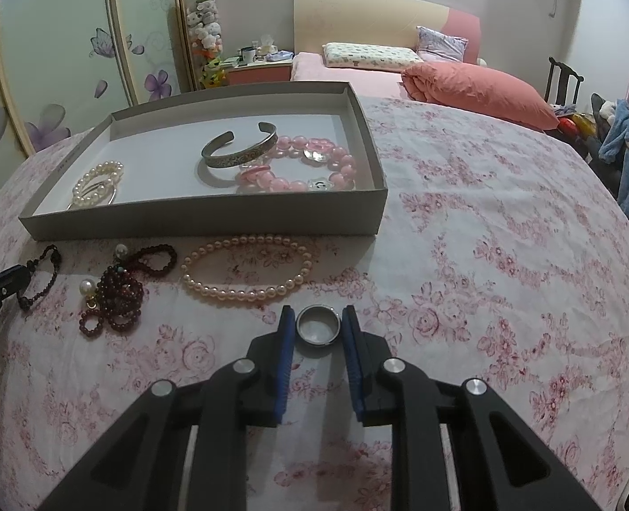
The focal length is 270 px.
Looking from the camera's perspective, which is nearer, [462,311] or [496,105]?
[462,311]

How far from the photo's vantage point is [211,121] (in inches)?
10.53

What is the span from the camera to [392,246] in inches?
6.22

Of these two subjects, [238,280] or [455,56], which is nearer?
[238,280]

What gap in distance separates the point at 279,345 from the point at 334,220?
0.268 feet

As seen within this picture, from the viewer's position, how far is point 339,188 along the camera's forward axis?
7.03 inches

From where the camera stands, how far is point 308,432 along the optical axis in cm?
9.7

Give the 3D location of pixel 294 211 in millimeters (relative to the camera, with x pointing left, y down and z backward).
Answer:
(11, -23, -145)

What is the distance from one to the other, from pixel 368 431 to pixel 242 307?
85 millimetres

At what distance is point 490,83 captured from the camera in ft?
2.60

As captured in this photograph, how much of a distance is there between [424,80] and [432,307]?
1207 millimetres

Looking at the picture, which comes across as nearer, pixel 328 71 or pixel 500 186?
pixel 500 186

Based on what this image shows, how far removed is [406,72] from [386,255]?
56.53 inches

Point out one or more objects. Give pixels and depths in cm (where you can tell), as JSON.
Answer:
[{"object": "pink bead bracelet", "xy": [315, 168]}, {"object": "pearl bracelet", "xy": [249, 272]}, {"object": "nightstand", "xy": [257, 66], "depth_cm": 148.5}, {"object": "silver ring", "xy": [318, 323]}, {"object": "pink duvet", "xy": [474, 89], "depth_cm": 80.0}, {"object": "pink floral cloth", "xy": [497, 248], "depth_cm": 15.6}]

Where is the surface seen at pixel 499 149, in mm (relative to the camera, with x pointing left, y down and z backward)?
(-217, -123, -247)

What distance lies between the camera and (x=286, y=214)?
0.482ft

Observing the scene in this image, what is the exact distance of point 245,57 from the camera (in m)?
1.51

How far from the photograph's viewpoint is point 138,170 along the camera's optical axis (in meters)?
0.22
